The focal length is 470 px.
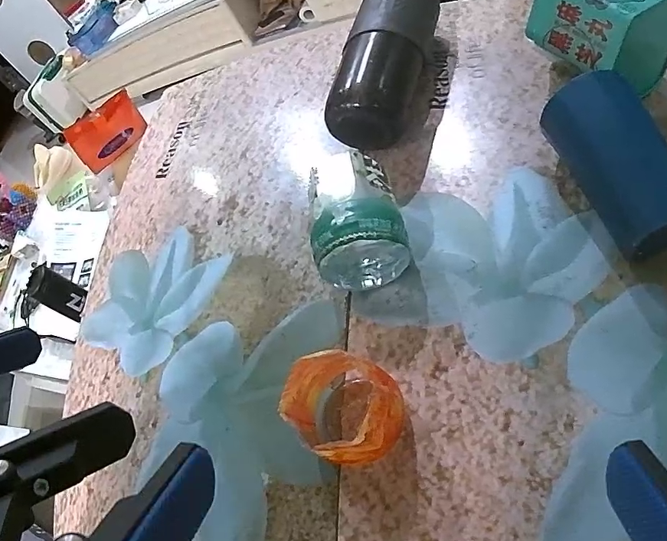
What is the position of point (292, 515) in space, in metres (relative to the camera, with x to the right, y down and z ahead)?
(-0.033, 0.163, 0.286)

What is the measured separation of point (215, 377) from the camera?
0.361 metres

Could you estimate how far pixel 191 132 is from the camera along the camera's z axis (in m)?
0.536

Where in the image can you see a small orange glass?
[342,408]

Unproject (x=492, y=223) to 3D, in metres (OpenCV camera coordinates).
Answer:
(0.113, -0.035, 0.321)

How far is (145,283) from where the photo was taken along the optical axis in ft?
1.465

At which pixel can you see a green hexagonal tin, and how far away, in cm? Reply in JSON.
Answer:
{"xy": [601, 25], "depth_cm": 26.3}

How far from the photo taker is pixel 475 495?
0.804ft

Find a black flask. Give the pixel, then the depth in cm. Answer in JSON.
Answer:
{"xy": [380, 63], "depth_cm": 35.4}

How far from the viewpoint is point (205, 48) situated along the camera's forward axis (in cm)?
197.2

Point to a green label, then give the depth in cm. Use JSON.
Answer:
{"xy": [360, 232], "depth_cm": 28.5}

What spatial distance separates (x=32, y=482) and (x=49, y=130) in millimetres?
3256

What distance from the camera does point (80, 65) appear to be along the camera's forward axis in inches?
83.61

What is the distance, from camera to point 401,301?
0.323 meters

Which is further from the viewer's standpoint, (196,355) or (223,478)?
(196,355)

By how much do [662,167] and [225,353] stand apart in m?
0.340

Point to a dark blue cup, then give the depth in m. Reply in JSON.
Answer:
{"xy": [624, 167], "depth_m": 0.239}

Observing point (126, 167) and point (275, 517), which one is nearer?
point (275, 517)

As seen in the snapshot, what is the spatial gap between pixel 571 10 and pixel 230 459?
0.422 metres

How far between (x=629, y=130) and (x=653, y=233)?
0.226ft

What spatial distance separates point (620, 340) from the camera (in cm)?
24.9

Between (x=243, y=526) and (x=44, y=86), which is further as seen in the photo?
(x=44, y=86)
